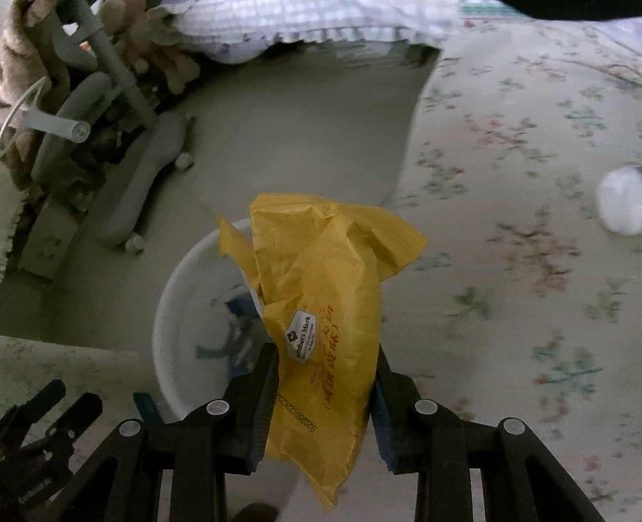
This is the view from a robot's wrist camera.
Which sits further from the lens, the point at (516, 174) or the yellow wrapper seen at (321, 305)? In terms of distance to the camera, between the yellow wrapper seen at (321, 305) and the point at (516, 174) the larger belongs to the point at (516, 174).
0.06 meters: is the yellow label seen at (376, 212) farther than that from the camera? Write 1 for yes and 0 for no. I can't answer that: there isn't a yellow label in the photo.
